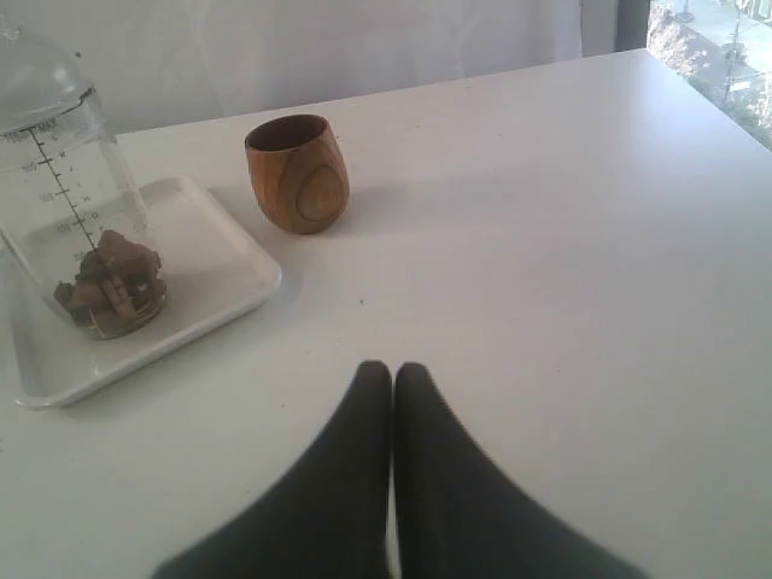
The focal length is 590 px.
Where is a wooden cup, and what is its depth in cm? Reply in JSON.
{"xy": [298, 174], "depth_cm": 47.0}
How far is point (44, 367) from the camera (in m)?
0.411
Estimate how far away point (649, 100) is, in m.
0.598
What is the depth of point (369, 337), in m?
0.381
